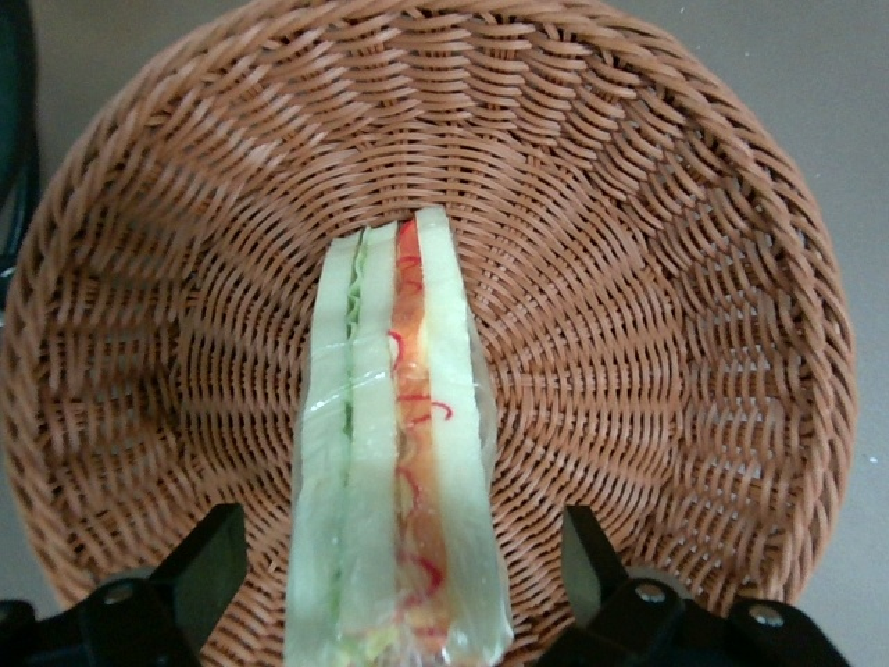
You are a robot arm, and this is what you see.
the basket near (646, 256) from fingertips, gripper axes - right: 9.3 cm, up: 7.6 cm, forward: 6.6 cm
